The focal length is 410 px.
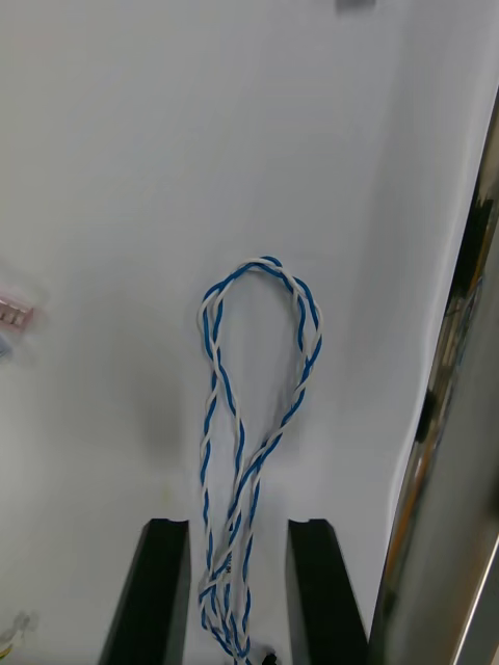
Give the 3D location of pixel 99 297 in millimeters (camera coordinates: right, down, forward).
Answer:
(-36, -9, 105)

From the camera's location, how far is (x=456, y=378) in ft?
0.363

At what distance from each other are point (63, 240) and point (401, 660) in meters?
0.161

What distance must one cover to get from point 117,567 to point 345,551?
0.241 feet

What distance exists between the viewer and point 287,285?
0.107m

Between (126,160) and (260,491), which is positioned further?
(260,491)

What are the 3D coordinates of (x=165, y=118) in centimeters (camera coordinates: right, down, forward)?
(-1.7, -4.9, 9.4)

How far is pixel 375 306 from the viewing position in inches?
4.32

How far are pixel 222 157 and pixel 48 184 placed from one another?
1.65 inches

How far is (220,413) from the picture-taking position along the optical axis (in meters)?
0.116

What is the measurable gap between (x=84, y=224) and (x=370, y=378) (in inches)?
3.38

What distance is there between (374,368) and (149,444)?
68 mm

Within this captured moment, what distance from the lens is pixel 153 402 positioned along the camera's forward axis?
114mm

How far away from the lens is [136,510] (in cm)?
12.4

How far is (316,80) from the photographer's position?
0.093 metres

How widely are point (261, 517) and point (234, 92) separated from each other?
0.118 meters

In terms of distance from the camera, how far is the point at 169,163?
3.82 inches

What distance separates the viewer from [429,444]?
4.67 inches

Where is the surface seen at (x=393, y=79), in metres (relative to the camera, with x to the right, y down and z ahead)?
(0.035, -0.059, 0.094)

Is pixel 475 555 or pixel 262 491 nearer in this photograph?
pixel 475 555

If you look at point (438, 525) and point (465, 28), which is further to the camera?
point (438, 525)
